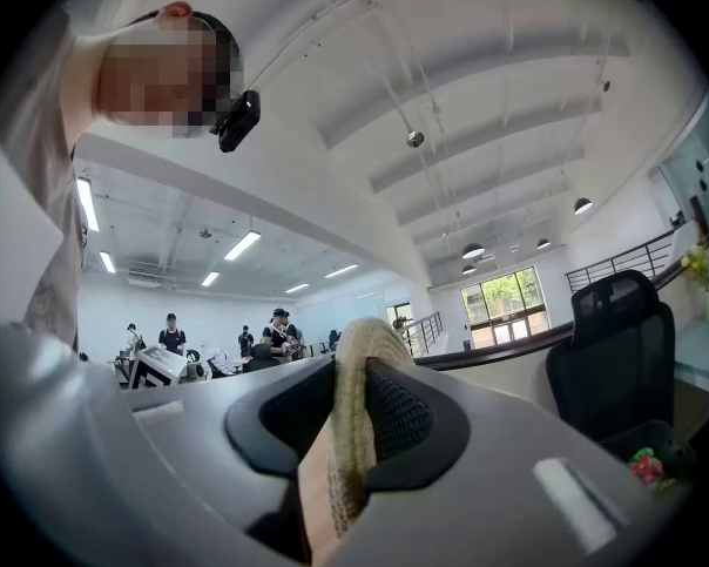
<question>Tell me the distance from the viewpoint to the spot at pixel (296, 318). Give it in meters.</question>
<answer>6.760</answer>
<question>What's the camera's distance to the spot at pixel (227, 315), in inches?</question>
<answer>211.5</answer>
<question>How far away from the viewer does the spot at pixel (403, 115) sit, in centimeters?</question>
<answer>139.6</answer>
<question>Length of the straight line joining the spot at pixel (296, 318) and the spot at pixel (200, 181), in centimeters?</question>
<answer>642.6</answer>
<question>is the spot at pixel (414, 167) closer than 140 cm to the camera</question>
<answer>No</answer>
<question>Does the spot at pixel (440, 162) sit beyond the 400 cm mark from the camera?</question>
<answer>No</answer>
